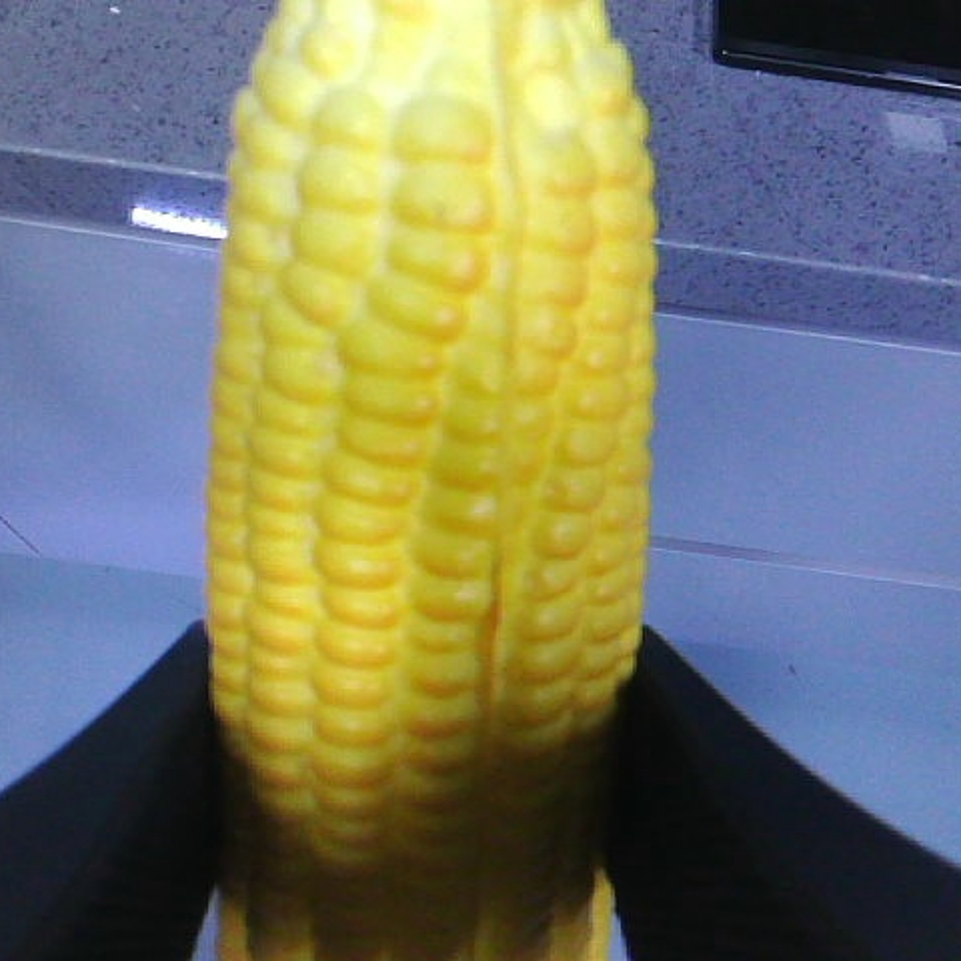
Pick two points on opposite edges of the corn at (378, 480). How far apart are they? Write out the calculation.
Actual span ≈ 4.2 cm
Opposite edges: (211, 480), (647, 480)
Span in pixels = 647 − 211 = 436 px
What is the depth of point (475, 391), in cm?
8.4
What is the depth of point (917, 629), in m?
0.920
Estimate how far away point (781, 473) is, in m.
0.589
